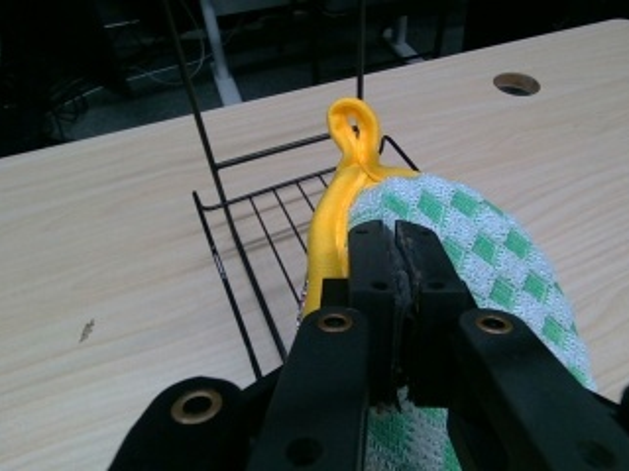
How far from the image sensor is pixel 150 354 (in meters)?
0.268

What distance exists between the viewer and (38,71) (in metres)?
1.728

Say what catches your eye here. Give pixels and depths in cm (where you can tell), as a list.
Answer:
- black wire rack (260, 222)
- pot holder (484, 244): 13.9 cm

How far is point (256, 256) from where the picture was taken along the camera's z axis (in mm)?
312

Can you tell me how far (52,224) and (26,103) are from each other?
61.94 inches

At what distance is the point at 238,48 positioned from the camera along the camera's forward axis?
6.547 ft

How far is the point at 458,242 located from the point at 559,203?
24.1cm

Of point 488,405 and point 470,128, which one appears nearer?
point 488,405

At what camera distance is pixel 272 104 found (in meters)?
0.439

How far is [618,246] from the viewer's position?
11.51 inches

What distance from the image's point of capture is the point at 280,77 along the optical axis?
5.925ft

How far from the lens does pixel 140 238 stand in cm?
33.2

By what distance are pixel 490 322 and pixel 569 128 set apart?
398mm

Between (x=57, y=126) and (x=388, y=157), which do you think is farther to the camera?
(x=57, y=126)

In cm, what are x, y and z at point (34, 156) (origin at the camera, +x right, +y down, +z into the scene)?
(-25.2, -7.2, 40.8)

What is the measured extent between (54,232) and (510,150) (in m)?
0.383

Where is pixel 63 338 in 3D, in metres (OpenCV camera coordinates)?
(-0.156, 0.065, 0.280)

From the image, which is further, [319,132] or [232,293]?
[319,132]
